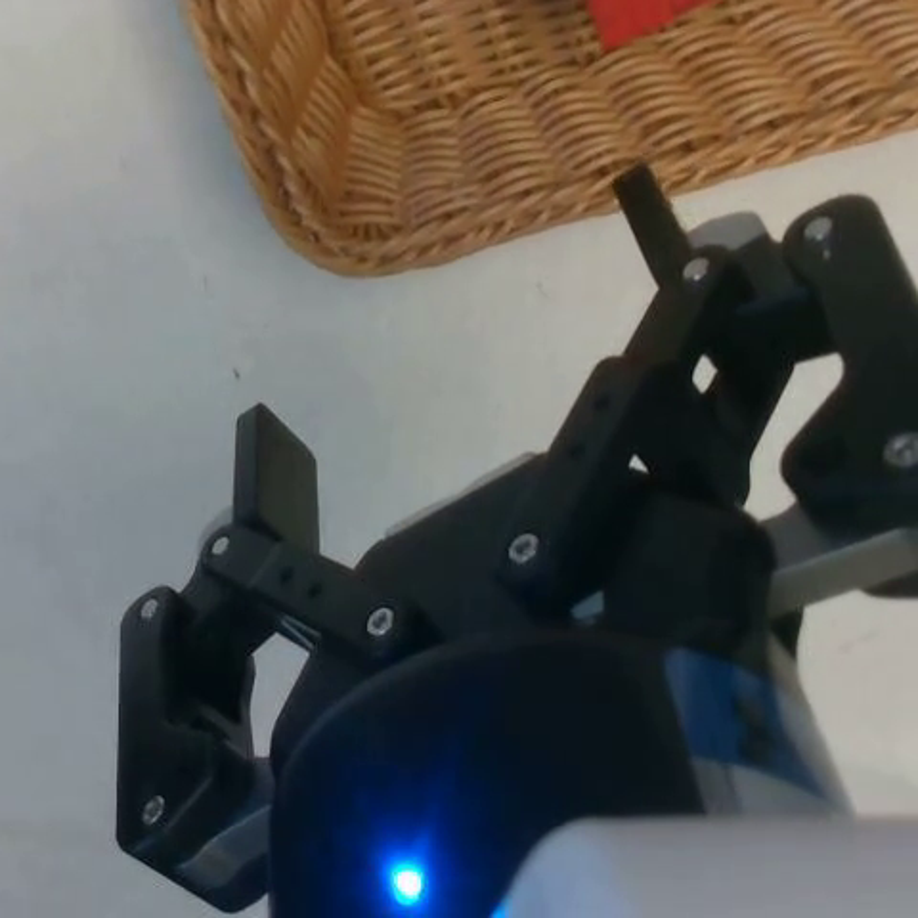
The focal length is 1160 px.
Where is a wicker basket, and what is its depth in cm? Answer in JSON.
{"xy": [414, 132], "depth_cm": 39.4}
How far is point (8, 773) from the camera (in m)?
0.645
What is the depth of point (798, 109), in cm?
35.1
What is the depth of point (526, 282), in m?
0.446
